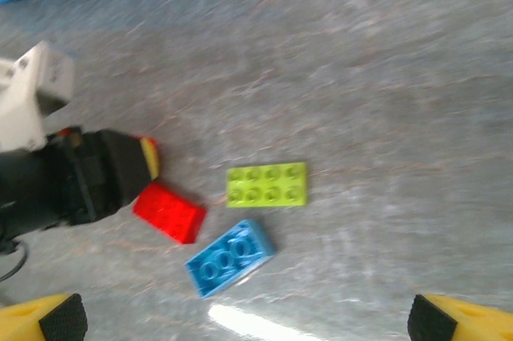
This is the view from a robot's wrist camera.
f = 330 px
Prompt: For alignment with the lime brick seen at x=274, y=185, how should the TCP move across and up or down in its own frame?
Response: 0.8 in to the right, 1.5 in down

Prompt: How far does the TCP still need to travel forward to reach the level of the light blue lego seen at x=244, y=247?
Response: roughly 5.3 in

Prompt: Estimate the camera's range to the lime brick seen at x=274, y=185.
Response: roughly 9.8 in

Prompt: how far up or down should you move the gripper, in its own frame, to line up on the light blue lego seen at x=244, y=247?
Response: 3.1 in down

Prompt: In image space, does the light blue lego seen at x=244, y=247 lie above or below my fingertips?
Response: above

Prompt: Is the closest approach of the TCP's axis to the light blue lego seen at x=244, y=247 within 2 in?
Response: no

